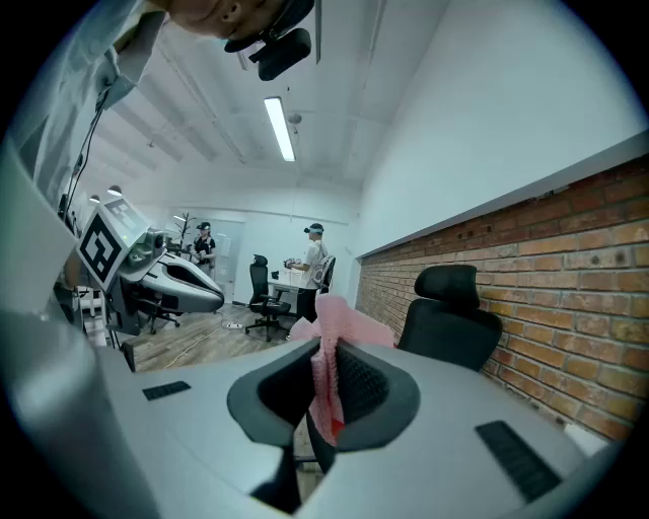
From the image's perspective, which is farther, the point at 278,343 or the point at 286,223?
the point at 286,223

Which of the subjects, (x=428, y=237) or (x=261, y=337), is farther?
(x=261, y=337)

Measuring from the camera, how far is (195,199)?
10.246ft

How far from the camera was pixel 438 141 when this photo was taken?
705 millimetres

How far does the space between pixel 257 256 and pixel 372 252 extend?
171.0 centimetres

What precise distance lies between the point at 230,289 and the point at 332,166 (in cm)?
354.4

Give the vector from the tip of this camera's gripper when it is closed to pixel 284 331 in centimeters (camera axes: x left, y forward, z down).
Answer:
(66.3, 212.5, 111.9)

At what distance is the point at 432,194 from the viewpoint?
80.7 cm

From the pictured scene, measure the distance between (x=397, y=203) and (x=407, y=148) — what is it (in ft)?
1.82

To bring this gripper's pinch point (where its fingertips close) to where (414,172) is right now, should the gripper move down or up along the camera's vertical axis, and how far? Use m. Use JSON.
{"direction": "up", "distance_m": 0.745}

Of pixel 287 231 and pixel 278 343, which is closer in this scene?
pixel 278 343

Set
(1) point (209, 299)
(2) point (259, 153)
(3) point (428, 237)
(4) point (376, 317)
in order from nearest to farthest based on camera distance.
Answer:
(1) point (209, 299) → (3) point (428, 237) → (4) point (376, 317) → (2) point (259, 153)

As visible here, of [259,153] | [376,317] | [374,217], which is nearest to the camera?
[376,317]

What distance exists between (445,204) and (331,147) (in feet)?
8.58

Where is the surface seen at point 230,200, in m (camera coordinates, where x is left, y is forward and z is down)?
(2.285, 3.160, -1.374)

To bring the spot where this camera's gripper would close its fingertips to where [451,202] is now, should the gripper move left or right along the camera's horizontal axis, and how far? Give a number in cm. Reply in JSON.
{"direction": "right", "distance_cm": 65.3}

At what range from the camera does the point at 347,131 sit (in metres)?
2.08

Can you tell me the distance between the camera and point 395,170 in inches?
56.30

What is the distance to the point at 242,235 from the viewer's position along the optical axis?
10.361 ft

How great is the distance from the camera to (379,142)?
6.714 ft

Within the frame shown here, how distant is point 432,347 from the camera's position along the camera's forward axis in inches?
22.61

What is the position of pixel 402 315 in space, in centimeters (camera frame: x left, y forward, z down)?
(-63.4, 116.9, 48.9)

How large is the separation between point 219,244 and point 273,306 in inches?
90.59

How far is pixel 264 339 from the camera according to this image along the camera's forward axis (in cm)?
188.1

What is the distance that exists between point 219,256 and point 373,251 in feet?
10.91

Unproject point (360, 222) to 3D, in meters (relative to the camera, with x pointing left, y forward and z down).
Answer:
(-0.654, 2.890, -0.690)

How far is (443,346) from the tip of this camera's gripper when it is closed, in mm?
757
